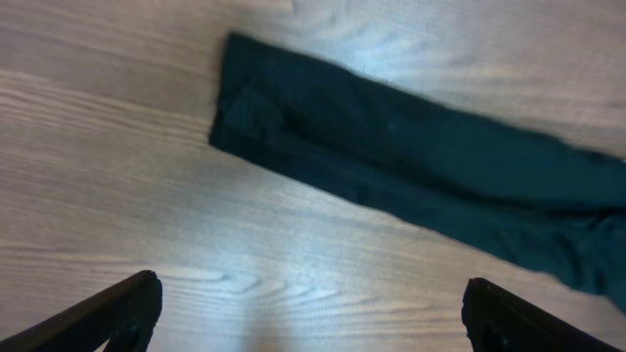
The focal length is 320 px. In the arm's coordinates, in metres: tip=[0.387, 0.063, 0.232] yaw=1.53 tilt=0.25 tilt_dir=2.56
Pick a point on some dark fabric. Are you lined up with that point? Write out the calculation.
Dark fabric: at (481, 180)
Spot straight below the gripper: (283, 155)
Gap right in the image ≈ 0.207 m
Gap up in the image ≈ -0.027 m
Image right, in the arm's axes = (cos(yaw), sin(yaw)) = (cos(1.53), sin(1.53)) = (0.041, 0.999)
Image up, in the arm's axes = (-sin(yaw), cos(yaw)) = (-0.999, 0.041)
Move = gap right · image right + gap up · image up = 0.207 · (0.041, 0.999) + (-0.027) · (-0.999, 0.041) = (0.035, 0.206) m
New position = tip + move = (0.387, 0.063) + (0.035, 0.206) = (0.422, 0.269) m
Distance to move = √(0.035² + 0.206²) = 0.209 m
Lined up (within 0.02 m)? 0.209 ≥ 0.02, so no
